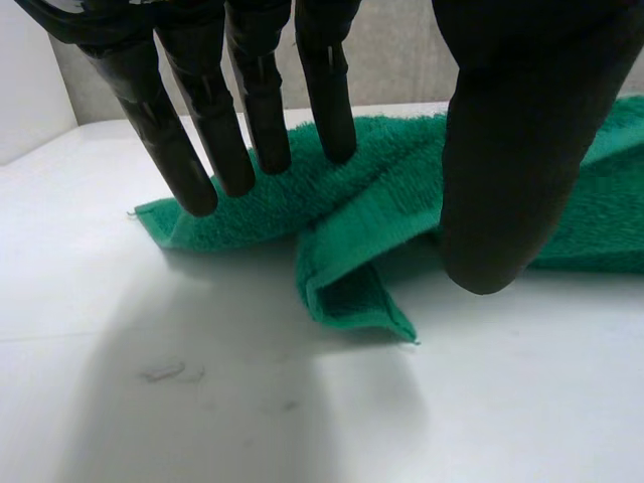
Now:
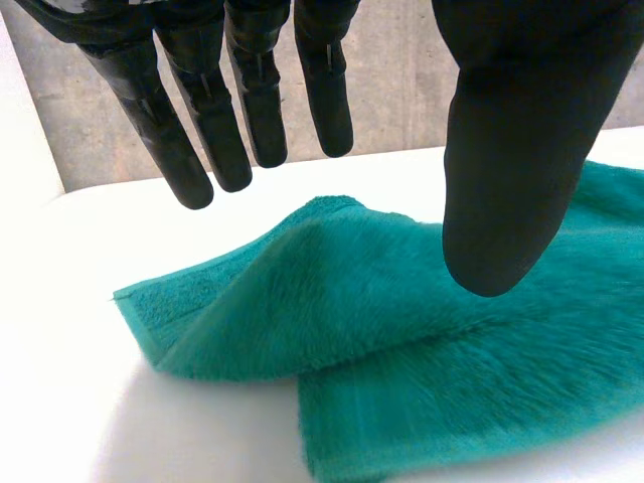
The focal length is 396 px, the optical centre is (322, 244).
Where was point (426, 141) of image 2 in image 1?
[436, 94]
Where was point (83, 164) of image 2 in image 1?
[94, 97]
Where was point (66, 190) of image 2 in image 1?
[79, 123]
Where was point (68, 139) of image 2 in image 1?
[81, 71]
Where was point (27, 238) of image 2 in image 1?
[46, 164]
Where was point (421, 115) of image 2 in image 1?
[432, 68]
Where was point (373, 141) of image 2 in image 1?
[383, 91]
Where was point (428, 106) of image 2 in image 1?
[440, 59]
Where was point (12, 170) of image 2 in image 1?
[28, 98]
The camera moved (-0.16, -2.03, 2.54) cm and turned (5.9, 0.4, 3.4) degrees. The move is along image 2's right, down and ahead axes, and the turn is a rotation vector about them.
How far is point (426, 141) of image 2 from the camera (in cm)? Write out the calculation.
In image 1: (436, 94)
Lens distortion: small
Without the rotation = (436, 94) rotated by (-5.9, -0.4, -3.4) degrees = (422, 133)
Disparity in y = 133 − 141 = -8 px, too small to triangulate
Depth by eye ≈ 68.3 cm
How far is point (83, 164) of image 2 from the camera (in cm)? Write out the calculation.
In image 1: (94, 97)
Lens distortion: small
Without the rotation = (94, 97) rotated by (-5.9, -0.4, -3.4) degrees = (90, 155)
Disparity in y = 155 − 164 = -9 px, too small to triangulate
Depth by eye ≈ 61.8 cm
